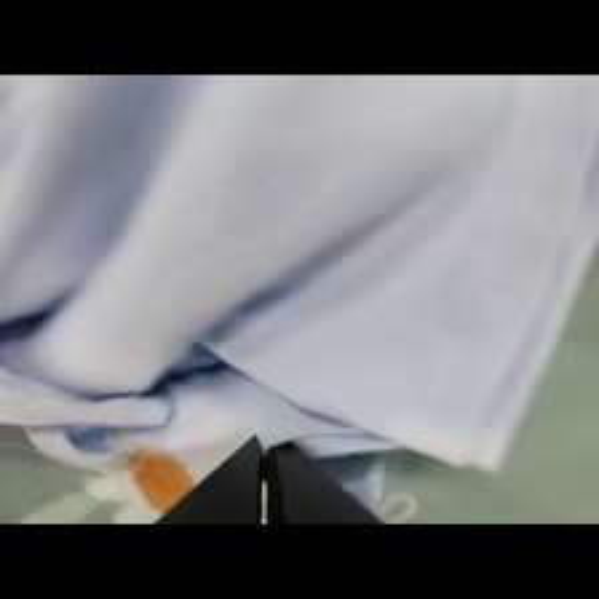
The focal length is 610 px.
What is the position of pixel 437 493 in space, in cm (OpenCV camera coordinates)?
(6.3, 5.7, 21.9)

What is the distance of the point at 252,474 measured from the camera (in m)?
0.160

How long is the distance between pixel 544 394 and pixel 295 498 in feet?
0.283

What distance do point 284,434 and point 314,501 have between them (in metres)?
0.094

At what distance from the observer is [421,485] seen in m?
0.221

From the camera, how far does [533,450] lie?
0.627ft

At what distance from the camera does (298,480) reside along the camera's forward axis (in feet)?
0.513

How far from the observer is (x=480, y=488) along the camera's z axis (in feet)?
0.682

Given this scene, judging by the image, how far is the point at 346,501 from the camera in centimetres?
14.3

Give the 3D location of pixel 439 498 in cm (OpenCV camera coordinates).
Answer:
(6.4, 5.9, 21.9)

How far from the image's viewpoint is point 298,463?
0.168 metres

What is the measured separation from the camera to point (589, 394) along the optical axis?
17.5cm

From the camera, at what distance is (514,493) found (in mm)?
201

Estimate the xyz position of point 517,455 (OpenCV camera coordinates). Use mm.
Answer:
(82, 39, 195)
